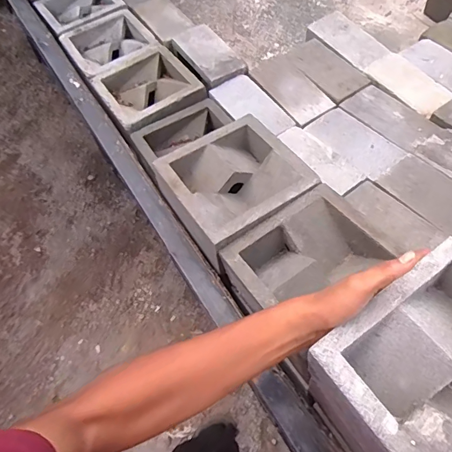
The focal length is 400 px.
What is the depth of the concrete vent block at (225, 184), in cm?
65.6
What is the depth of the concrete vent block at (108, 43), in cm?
101.8
